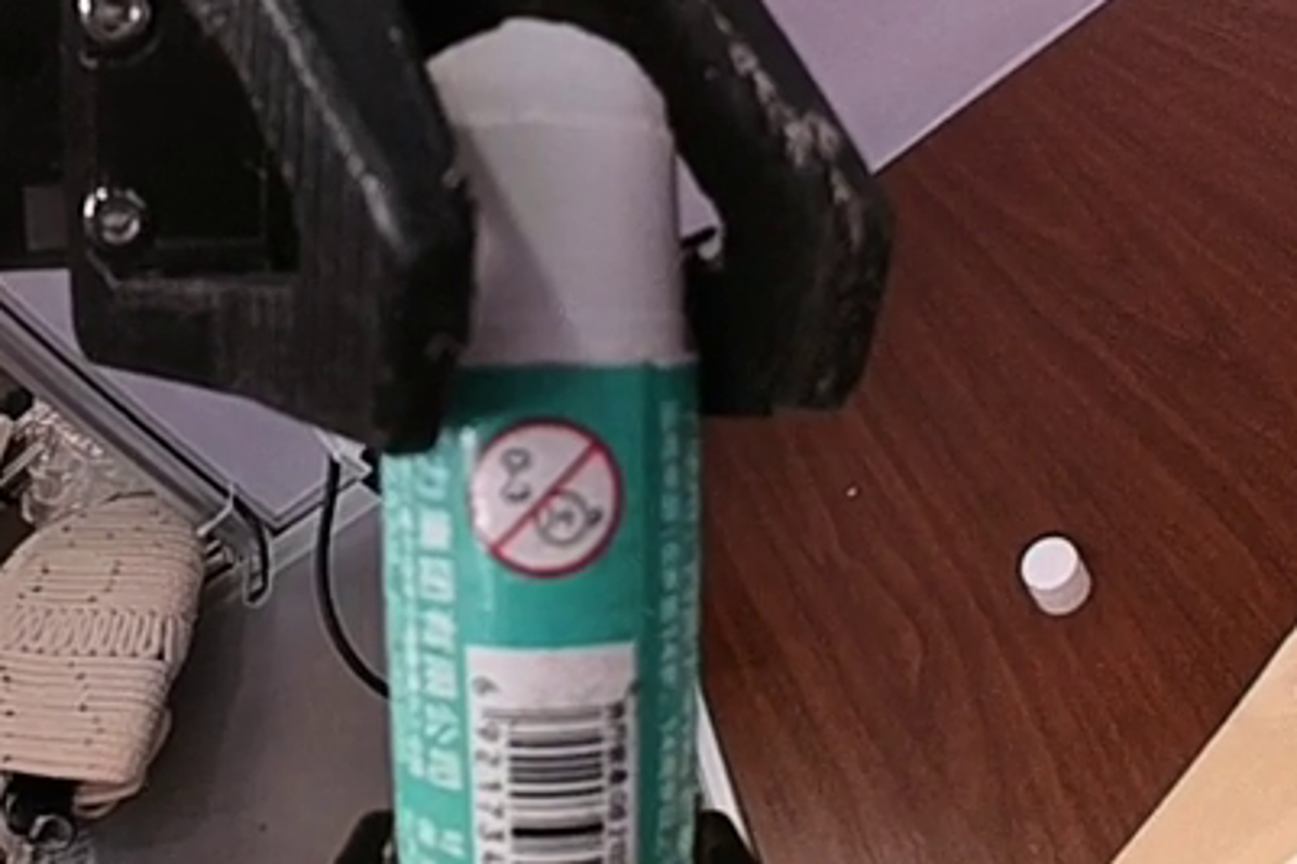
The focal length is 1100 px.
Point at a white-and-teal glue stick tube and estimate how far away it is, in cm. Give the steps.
Location: (544, 532)
Edges: (386, 543), (697, 543)
Size in the image = 697 - 386 = 311 px
True size ≈ 2.2 cm
Depth = focal length × true size / size in the image = 1100 × 2.2 / 311 = 7.8 cm
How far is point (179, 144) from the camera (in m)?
0.112
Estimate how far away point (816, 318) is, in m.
0.087
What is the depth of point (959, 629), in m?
0.412
